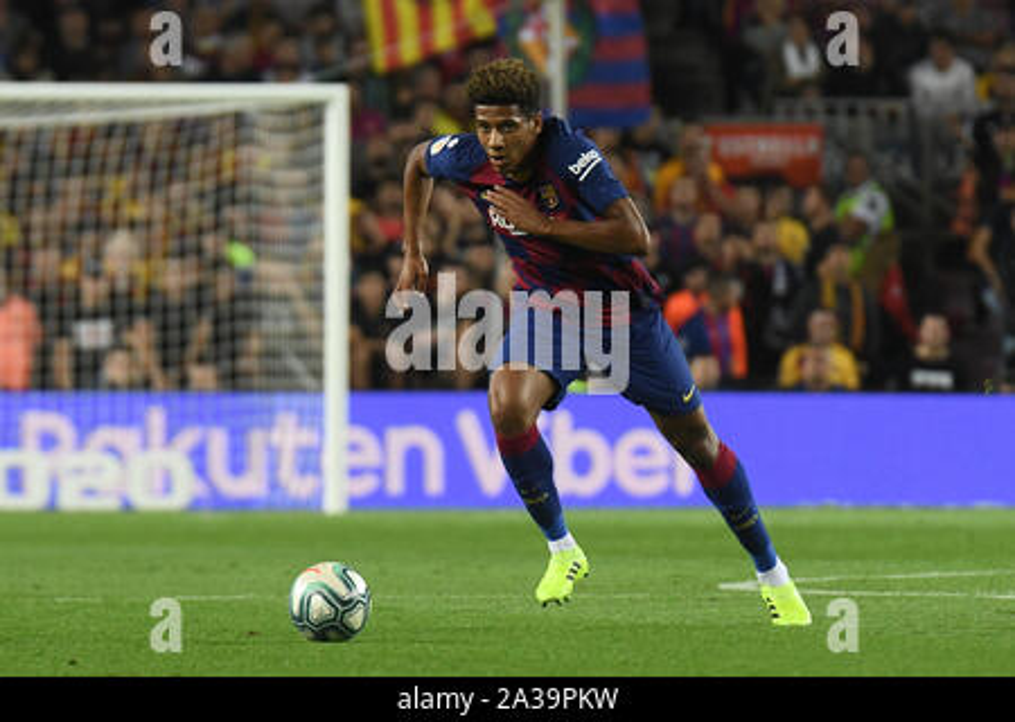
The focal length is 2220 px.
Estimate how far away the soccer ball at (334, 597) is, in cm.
814.1
